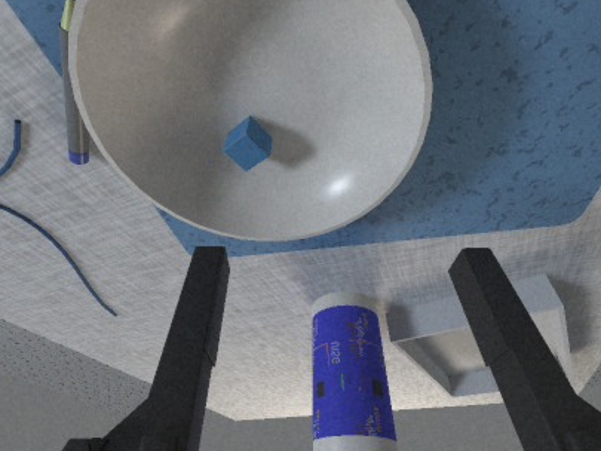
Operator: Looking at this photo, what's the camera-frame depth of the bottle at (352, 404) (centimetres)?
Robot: Maybe 25.8 cm.
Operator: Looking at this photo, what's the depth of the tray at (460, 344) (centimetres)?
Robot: Maybe 40.8 cm.
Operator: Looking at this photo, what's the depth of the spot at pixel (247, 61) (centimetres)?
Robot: Maybe 15.7 cm.
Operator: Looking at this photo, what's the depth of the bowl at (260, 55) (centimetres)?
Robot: Maybe 15.5 cm.
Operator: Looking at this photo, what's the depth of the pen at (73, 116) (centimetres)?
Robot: Maybe 17.4 cm.
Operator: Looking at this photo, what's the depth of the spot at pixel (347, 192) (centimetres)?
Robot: Maybe 19.3 cm.
